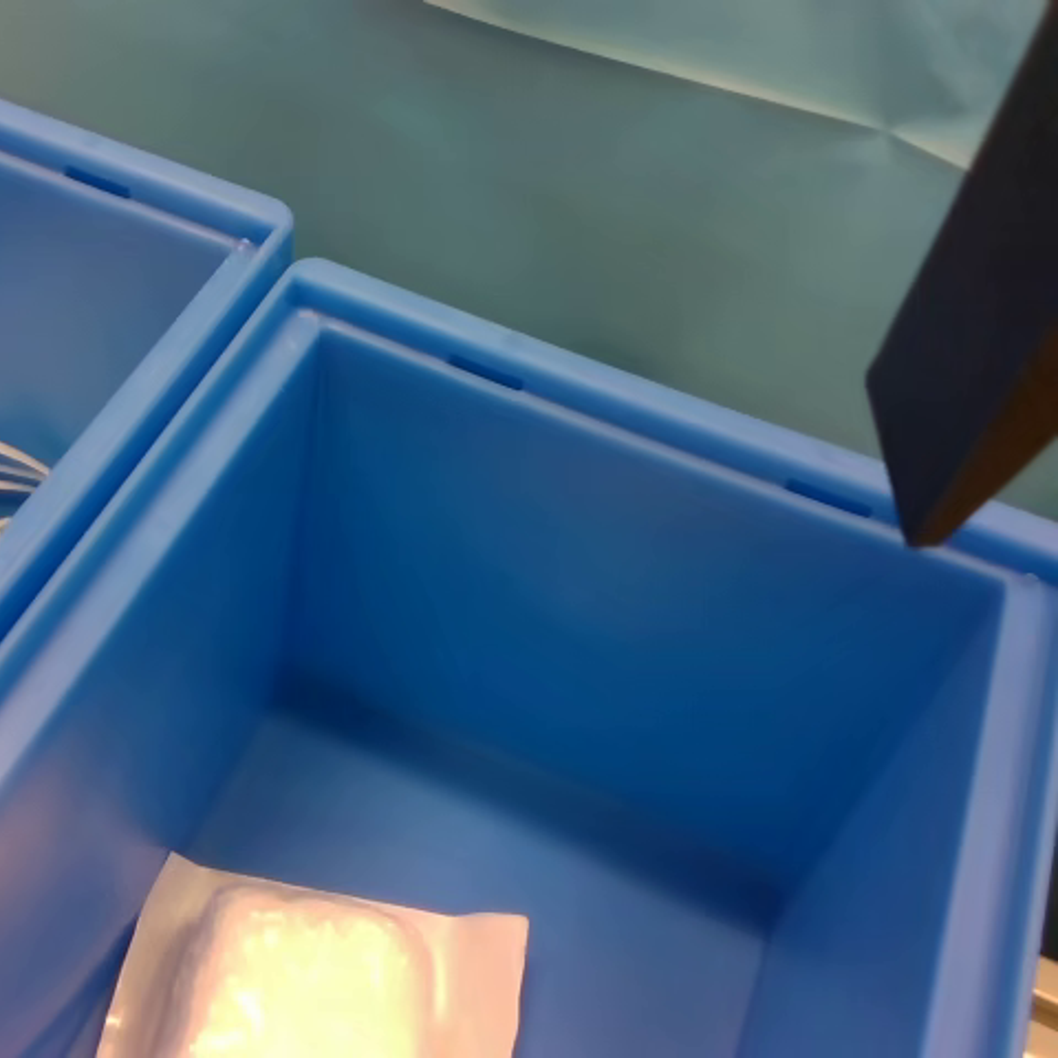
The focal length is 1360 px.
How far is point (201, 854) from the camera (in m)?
0.310
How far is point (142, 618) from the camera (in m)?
0.214
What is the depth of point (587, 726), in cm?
30.8
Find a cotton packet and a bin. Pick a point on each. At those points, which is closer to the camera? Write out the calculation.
Cotton packet: at (243, 968), depth: about 26.7 cm
Bin: at (452, 618), depth: about 30.0 cm
Depths: 26.7 < 30.0
Closer to the camera: cotton packet
